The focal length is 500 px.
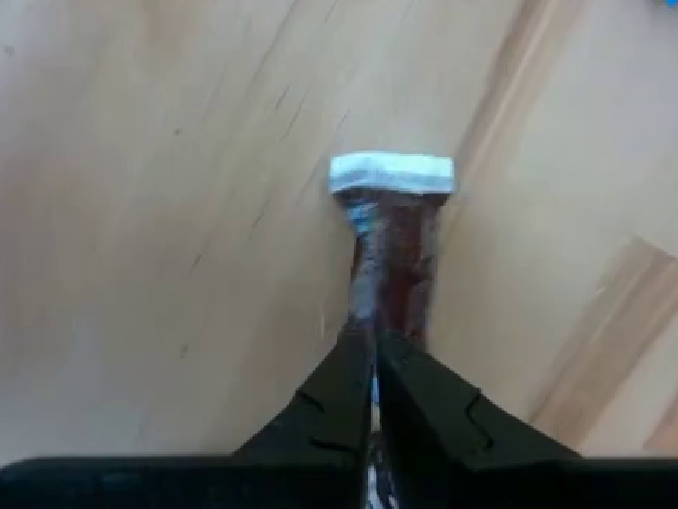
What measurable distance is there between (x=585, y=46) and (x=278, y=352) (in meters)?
0.120

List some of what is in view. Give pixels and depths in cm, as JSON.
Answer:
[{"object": "small wrapped candy bar", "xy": [394, 231], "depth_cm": 13.0}]

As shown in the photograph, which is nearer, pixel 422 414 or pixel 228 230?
pixel 422 414

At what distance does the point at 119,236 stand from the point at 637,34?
0.151 meters

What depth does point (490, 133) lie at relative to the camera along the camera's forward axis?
0.137m

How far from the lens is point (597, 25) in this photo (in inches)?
5.37

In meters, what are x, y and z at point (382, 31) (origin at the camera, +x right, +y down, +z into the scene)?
(0.011, -0.058, 0.130)

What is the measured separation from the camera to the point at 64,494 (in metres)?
0.035

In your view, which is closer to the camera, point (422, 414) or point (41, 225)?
point (422, 414)

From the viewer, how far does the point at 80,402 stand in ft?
0.444

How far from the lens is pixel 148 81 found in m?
0.125

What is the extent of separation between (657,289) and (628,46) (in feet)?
0.234

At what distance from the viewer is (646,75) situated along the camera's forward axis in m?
0.140

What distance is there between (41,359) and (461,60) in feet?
0.458

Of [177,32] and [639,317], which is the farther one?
[639,317]

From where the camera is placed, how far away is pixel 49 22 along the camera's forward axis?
120 mm

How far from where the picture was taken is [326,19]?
128 millimetres

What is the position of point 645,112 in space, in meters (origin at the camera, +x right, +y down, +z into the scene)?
(0.087, -0.040, 0.142)
